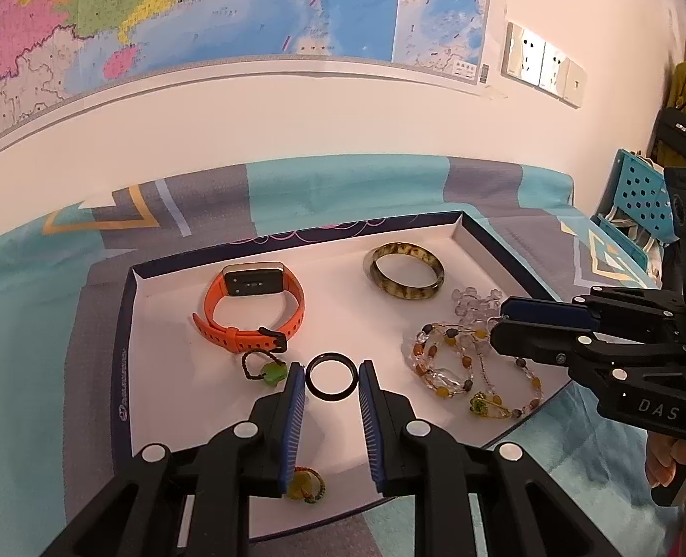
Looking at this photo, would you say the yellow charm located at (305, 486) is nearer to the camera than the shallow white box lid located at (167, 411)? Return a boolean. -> true
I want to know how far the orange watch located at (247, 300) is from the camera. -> around 21.0 centimetres
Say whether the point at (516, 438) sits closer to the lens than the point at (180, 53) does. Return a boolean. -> true
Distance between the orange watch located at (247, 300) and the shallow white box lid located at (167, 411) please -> around 9.6 centimetres
